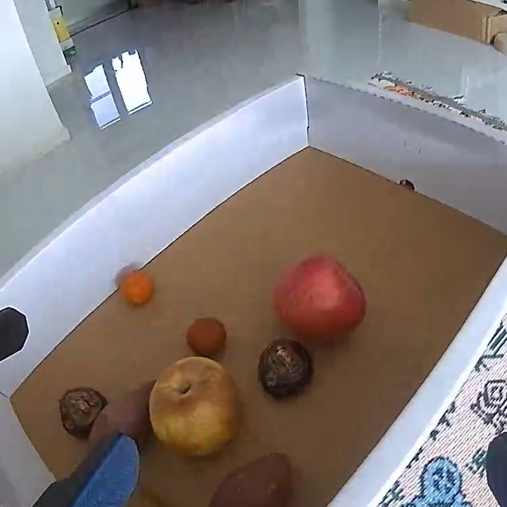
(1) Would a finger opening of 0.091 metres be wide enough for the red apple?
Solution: Yes
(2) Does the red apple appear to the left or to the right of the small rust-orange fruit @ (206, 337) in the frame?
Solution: Right
